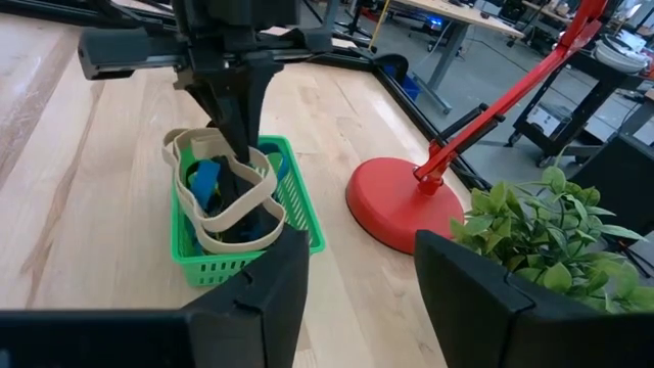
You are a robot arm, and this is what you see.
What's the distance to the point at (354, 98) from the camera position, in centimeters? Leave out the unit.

61.5

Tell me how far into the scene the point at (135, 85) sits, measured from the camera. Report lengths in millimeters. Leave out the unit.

448

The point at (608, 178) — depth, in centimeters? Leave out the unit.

210.1

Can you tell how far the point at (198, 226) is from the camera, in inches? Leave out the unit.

9.3

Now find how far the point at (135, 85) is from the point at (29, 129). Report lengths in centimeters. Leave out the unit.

14.3

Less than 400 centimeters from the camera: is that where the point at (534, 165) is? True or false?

True.

